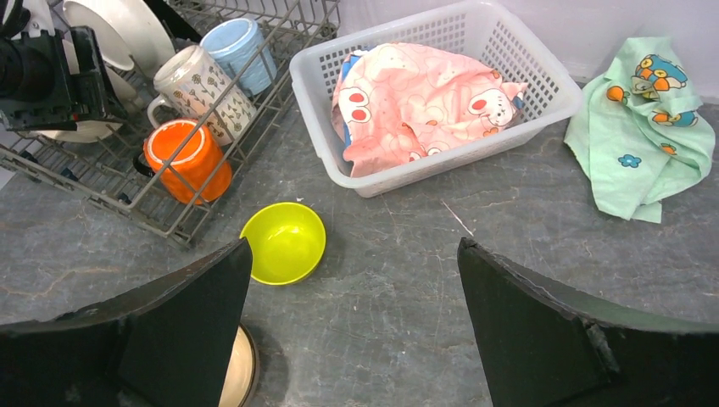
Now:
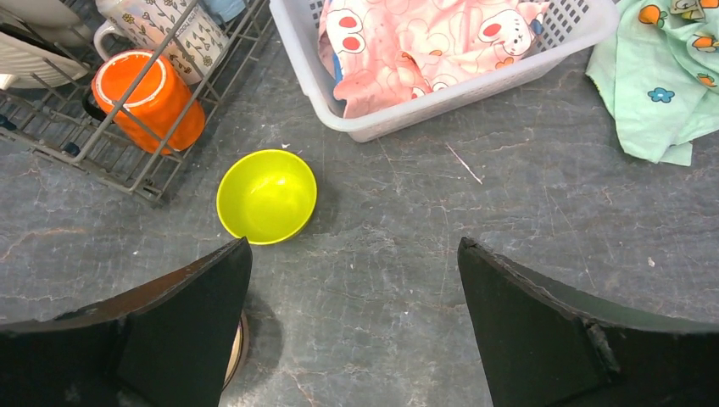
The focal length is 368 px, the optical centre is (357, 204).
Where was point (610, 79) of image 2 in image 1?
[585, 146]
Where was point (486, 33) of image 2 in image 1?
[474, 107]
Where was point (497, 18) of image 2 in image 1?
[483, 95]
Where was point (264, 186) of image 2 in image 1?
[279, 234]
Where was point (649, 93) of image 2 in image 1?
[619, 159]
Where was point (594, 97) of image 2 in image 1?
[572, 162]
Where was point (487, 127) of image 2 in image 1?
[477, 186]
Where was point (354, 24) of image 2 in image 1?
[362, 99]
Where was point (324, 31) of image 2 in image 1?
[336, 104]
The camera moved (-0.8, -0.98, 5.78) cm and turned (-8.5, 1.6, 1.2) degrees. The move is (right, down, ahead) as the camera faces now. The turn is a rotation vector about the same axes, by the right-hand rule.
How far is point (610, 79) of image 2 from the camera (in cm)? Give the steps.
In image 1: (585, 146)
Lens distortion: small
With the camera's turn undone = (585, 146) rotated by (8.5, -1.6, -1.2) degrees = (577, 85)
Disparity in x = 577 - 610 = -33 px
Pixels from centre = 577 - 357 = 220 px
Depth = (focal length · move right - pixels from centre · move ahead) / disparity = (368 · (-0.8) - 220 · 5.78) / (-33) = (-294.4 - 1271.6) / (-33) = -1566 / (-33) = 47.5 cm
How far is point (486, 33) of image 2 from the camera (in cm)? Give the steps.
In image 1: (474, 107)
Lens distortion: small
With the camera's turn undone = (474, 107) rotated by (8.5, -1.6, -1.2) degrees = (466, 44)
Disparity in x = 466 - 486 = -20 px
Pixels from centre = 466 - 357 = 109 px
Depth = (focal length · move right - pixels from centre · move ahead) / disparity = (368 · (-0.8) - 109 · 5.78) / (-20) = (-294.4 - 630.02) / (-20) = -924.42 / (-20) = 46.2 cm
